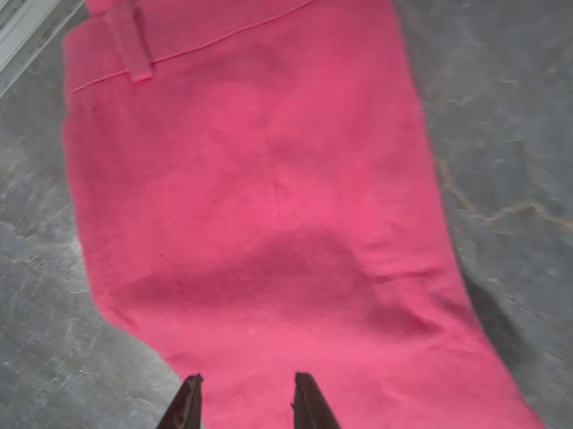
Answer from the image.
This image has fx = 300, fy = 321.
Where does the fabric at (264, 237) sit laterally compared with the fingertips (inches)? Answer in JSON. Count left as positive.
=> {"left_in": -0.5}
